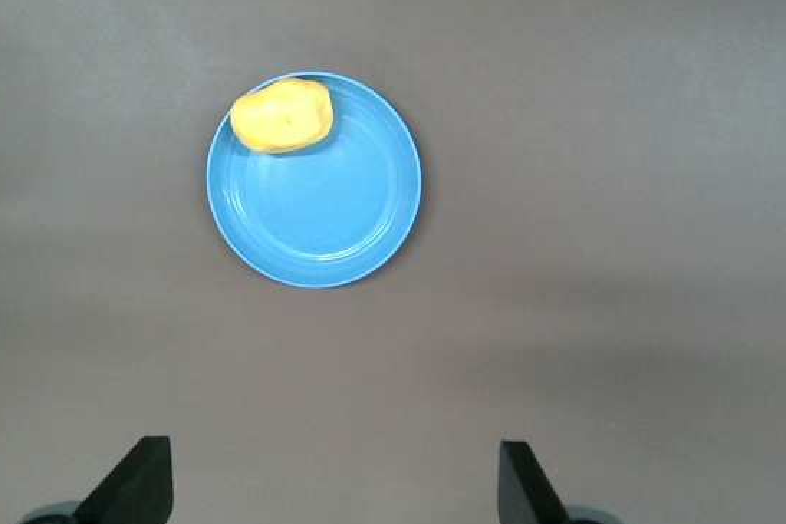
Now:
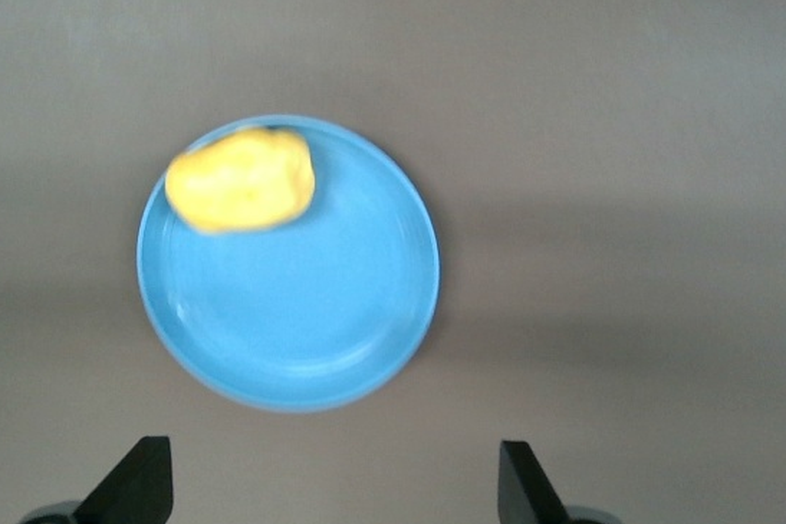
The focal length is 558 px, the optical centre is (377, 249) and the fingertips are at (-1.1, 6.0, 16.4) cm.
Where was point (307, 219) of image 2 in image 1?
[327, 147]
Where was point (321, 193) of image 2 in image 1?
[337, 126]
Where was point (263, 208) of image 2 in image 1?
[297, 131]
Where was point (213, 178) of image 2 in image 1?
[263, 109]
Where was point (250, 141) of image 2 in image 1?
[290, 84]
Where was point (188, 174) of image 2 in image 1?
[247, 106]
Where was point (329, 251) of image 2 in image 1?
[342, 170]
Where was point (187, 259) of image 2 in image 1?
[241, 175]
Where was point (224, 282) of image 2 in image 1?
[267, 192]
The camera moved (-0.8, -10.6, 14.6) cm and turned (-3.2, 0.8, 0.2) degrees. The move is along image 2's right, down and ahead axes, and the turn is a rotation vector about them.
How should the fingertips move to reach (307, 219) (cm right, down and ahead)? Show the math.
Match in image 1: (327, 147)
Lens distortion: small
Without the rotation = (327, 147) rotated by (3.2, -0.8, -0.2) degrees = (318, 114)
Parallax in y = 114 - 219 = -105 px
Pixels from centre = 114 - 249 = -135 px
Depth = (focal length × move down - pixels from centre × move ahead) / parallax = (558 × (-10.6) - (-135) × 14.6) / (-105) = (-5914.8 - (-1971)) / (-105) = -3943.8 / (-105) = 37.6 cm
Right of the camera = (x - centre x) × depth / focal length = (307 - 377) × 37.6 / 558 = -4.7 cm
Down from the camera = (y - centre y) × depth / focal length = (219 - 249) × 37.6 / 558 = -2.0 cm
Offset = (right, down, depth) - fingertips = (-4.7, -2.0, 37.6) - (-1.1, 6.0, 16.4) = (-3.6, -8.0, 21.2) cm
Between the fingers? no
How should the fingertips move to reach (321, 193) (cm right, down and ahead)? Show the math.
Match in image 1: (337, 126)
Lens distortion: small
Without the rotation = (337, 126) rotated by (3.2, -0.8, -0.2) degrees = (328, 93)
Parallax in y = 93 - 193 = -100 px
Pixels from centre = 93 - 249 = -156 px
Depth = (focal length × move down - pixels from centre × move ahead) / parallax = (558 × (-10.6) - (-156) × 14.6) / (-100) = (-5914.8 - (-2277.6)) / (-100) = -3637.2 / (-100) = 36.4 cm
Right of the camera = (x - centre x) × depth / focal length = (321 - 377) × 36.4 / 558 = -3.7 cm
Down from the camera = (y - centre y) × depth / focal length = (193 - 249) × 36.4 / 558 = -3.7 cm
Offset = (right, down, depth) - fingertips = (-3.7, -3.7, 36.4) - (-1.1, 6.0, 16.4) = (-2.6, -9.7, 20.0) cm
Between the fingers? no
